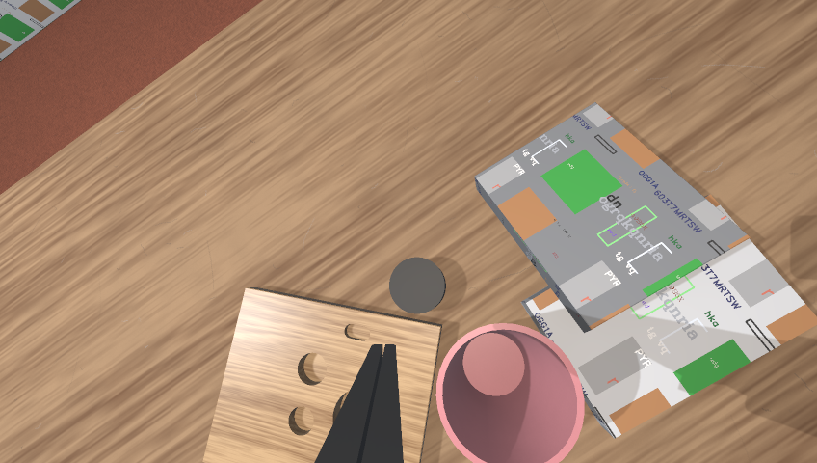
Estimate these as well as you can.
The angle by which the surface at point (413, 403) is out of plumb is 90 deg.
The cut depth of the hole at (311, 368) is 1.0 centimeters.
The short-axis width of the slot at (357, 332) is 1.0 centimeters.
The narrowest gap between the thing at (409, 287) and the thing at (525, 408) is 2.8 centimeters.
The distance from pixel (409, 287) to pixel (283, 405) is 12.0 centimeters.
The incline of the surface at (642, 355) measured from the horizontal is 0 deg.
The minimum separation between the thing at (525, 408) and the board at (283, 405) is 1.3 centimeters.
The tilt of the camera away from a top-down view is 13 deg.
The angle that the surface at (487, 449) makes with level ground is 82 deg.
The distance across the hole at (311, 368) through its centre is 2.1 centimeters.
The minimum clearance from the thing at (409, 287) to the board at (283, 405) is 0.5 centimeters.
